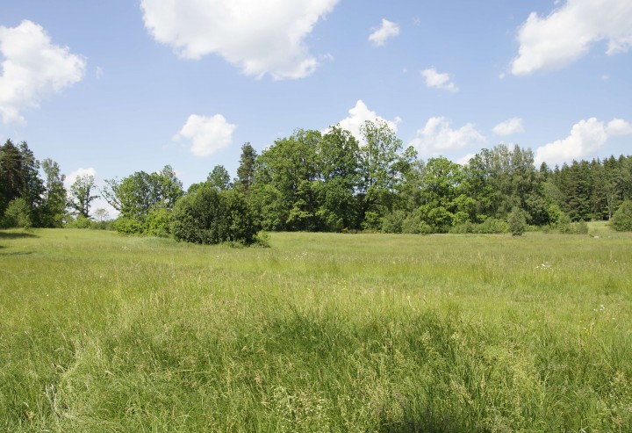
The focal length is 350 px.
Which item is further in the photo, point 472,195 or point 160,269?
point 472,195

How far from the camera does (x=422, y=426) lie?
2.55 metres

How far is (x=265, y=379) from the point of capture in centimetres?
323

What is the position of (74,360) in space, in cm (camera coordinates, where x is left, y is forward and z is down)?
(274, 397, 163)

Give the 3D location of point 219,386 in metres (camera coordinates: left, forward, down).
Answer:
(0.87, 3.13, 1.51)

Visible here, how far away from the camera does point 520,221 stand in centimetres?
4666

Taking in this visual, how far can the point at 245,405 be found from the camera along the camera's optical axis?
2.81 m

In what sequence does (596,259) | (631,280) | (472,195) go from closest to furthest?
(631,280) < (596,259) < (472,195)

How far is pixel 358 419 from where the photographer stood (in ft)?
8.85

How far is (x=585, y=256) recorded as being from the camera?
1619 centimetres

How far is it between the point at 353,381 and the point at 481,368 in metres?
1.21

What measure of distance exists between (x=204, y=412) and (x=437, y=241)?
34.4 metres

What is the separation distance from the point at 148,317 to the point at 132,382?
1680 millimetres

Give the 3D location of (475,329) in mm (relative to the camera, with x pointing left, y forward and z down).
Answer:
(-1896, 4176, 1348)

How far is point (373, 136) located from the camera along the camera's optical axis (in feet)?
211

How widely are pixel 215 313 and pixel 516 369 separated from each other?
11.6ft

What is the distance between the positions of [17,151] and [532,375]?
88350 millimetres

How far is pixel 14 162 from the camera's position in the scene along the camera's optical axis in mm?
65500

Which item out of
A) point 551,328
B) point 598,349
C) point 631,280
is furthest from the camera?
point 631,280

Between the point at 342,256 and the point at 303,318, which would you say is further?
the point at 342,256

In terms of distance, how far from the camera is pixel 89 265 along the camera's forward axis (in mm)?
12617

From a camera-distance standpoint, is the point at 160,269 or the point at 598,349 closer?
the point at 598,349

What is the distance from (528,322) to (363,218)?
59043mm
